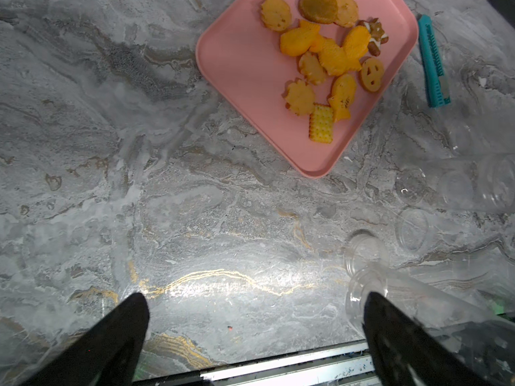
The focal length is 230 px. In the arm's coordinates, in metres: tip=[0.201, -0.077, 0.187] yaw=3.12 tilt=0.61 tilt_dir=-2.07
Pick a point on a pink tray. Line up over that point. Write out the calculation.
Pink tray: pixel (243, 63)
Going straight down, the gripper lands at: (211, 237)
Gap right in the image ≈ 0.037 m
Gap up in the image ≈ 0.200 m
Image right, in the arm's axes = (cos(yaw), sin(yaw)) = (cos(3.12), sin(3.12)) = (-1.000, 0.022)
Image up, in the arm's axes = (-sin(yaw), cos(yaw)) = (-0.022, -1.000)
Move = gap right * image right + gap up * image up = 0.037 * (-1.000, 0.022) + 0.200 * (-0.022, -1.000) = (-0.041, -0.199) m
Goal = tip + move = (0.201, -0.077) + (-0.041, -0.199) = (0.160, -0.276) m
Distance to move = sqrt((-0.041)^2 + (-0.199)^2) = 0.203 m
Already lined up (within 0.02 m)? 0.203 >= 0.02, so no
